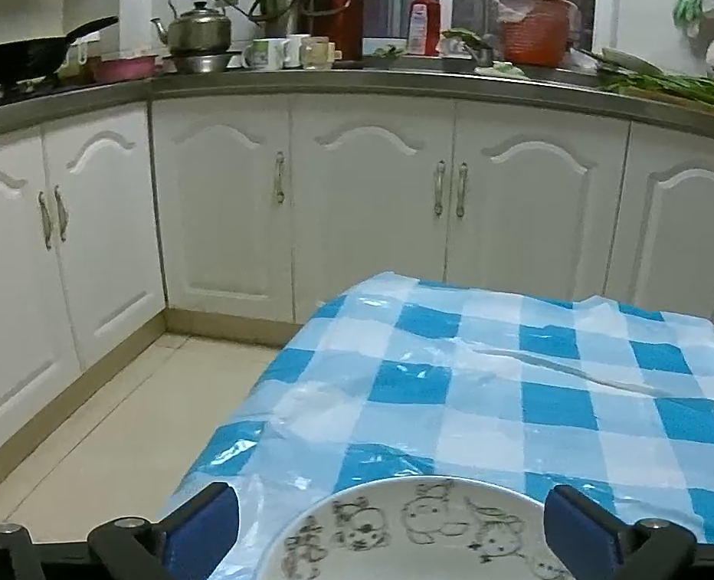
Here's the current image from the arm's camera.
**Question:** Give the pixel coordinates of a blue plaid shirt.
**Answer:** blue plaid shirt not visible

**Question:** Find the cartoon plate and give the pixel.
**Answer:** (402, 568)

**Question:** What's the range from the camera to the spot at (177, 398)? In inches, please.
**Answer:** 50.3

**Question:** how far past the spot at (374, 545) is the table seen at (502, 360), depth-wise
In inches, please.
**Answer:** 9.2

